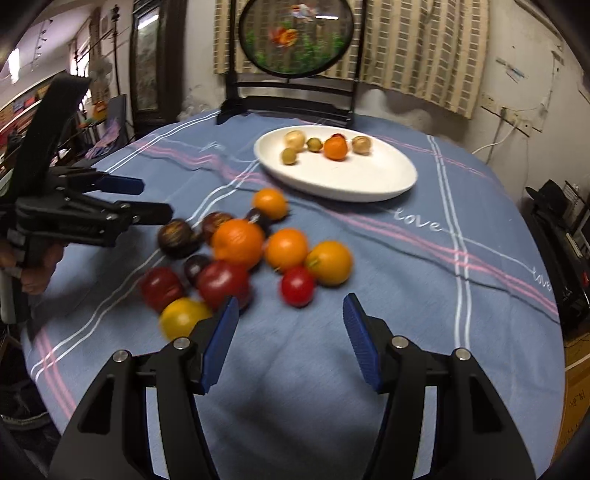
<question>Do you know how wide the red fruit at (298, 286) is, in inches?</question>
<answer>1.1in</answer>
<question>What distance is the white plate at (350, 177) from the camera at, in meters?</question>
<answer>0.322m</answer>
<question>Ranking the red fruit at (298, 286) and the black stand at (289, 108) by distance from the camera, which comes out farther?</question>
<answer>the black stand</answer>
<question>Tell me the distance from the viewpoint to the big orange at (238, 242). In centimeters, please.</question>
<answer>17.8cm</answer>
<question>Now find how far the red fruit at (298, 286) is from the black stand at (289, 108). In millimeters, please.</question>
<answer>515mm</answer>
